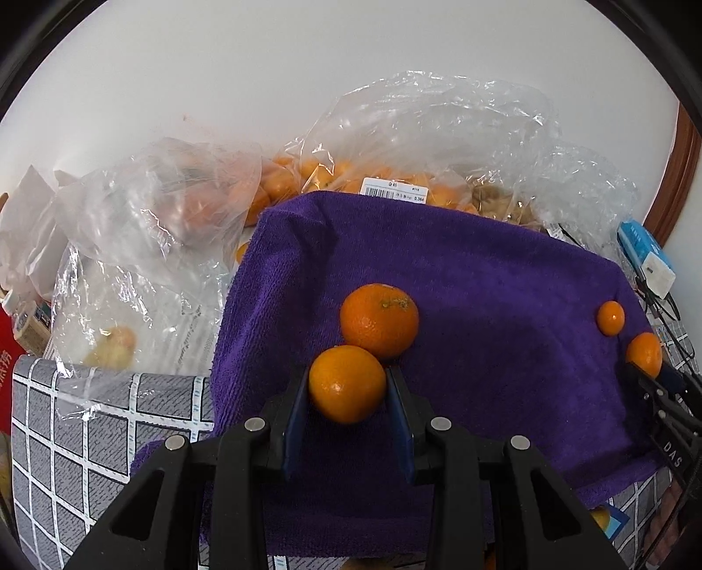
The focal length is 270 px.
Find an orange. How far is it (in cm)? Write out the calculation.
Location: (347, 379)
Opposite edges: (319, 410), (373, 356)
Size in the image = √((373 − 319)² + (410 − 356)²) = 76 px
Real size ≈ 3.1 cm
Depth = focal length × real size / size in the image = 270 × 3.1 / 76 = 11.0 cm
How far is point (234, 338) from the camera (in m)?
0.114
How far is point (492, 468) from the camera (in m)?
0.061
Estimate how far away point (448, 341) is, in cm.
15.2
